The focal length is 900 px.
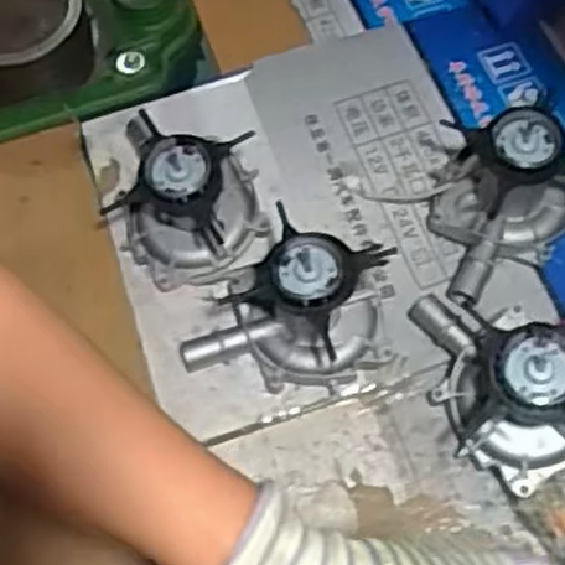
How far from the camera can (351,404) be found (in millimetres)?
692

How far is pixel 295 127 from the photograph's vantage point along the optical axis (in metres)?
0.812

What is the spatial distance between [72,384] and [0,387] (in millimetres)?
27

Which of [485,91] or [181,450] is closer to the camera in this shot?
[181,450]

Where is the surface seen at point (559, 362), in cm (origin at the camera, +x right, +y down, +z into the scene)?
(18.1, 5.2, 59.1)

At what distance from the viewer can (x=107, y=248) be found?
780mm

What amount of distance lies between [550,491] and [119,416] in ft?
1.331

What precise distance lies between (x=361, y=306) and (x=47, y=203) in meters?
0.299

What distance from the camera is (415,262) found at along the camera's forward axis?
2.426 feet

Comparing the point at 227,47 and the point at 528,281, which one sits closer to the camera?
the point at 528,281

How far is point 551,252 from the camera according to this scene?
723 millimetres

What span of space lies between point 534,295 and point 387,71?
9.73 inches

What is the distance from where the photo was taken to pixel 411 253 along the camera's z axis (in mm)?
741

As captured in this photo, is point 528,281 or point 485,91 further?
point 485,91

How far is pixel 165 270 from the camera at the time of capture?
2.420 feet

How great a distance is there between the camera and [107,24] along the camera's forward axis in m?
0.860

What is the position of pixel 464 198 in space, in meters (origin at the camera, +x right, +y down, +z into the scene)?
(0.147, -0.068, 0.729)

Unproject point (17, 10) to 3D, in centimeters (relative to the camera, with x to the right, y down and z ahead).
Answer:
(-24.4, -25.0, 81.7)

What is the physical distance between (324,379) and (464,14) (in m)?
0.390

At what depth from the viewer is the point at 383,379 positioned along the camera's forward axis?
0.707 meters

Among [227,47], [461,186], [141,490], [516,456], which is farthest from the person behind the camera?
[227,47]

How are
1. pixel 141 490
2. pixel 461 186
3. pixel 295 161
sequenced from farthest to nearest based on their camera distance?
pixel 295 161, pixel 461 186, pixel 141 490

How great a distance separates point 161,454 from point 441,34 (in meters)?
0.603
